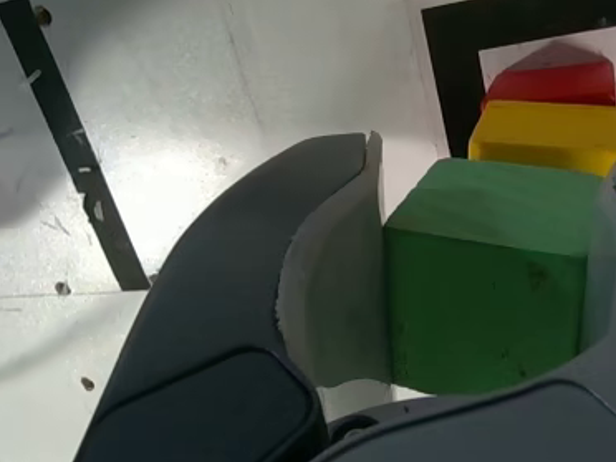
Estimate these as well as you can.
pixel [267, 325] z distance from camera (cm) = 8
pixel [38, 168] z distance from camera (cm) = 34
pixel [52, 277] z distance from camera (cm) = 37
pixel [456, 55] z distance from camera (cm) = 23
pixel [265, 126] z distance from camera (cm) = 28
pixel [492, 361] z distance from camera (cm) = 11
